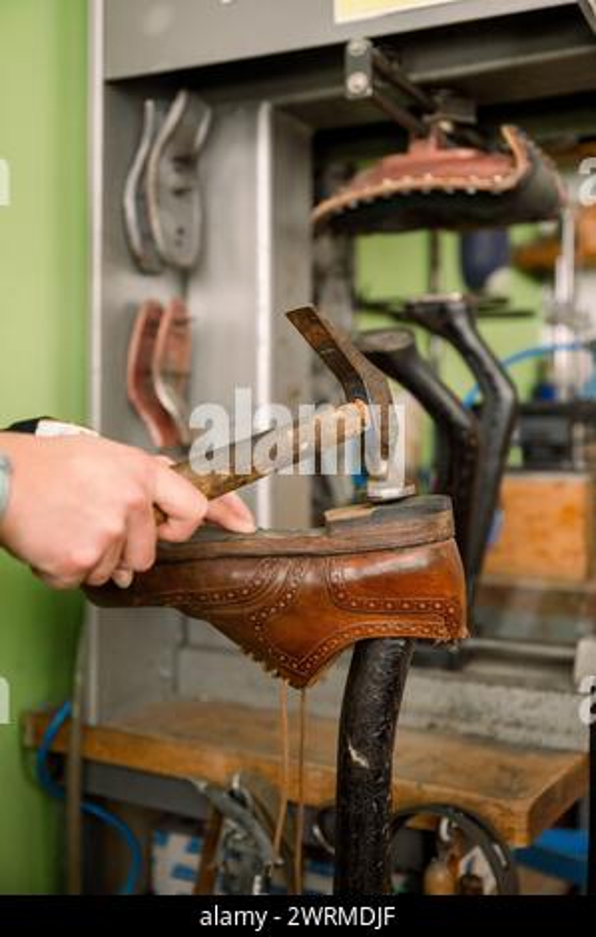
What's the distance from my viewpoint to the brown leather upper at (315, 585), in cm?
roughly 119.9 cm
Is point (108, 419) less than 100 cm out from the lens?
no
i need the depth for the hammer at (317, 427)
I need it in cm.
roughly 117.9 cm
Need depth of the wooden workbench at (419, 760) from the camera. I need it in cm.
roughly 144.2 cm
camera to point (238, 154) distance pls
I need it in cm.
roughly 170.1 cm
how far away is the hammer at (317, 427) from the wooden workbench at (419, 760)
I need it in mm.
roughly 410 mm
